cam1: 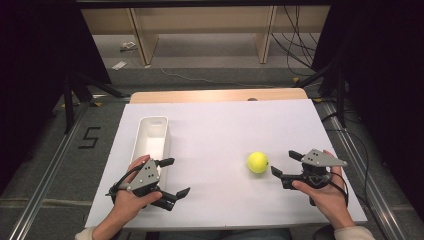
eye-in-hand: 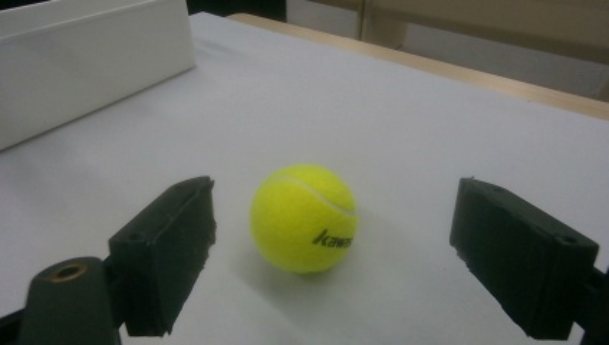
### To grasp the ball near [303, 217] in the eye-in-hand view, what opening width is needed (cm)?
about 6.4 centimetres

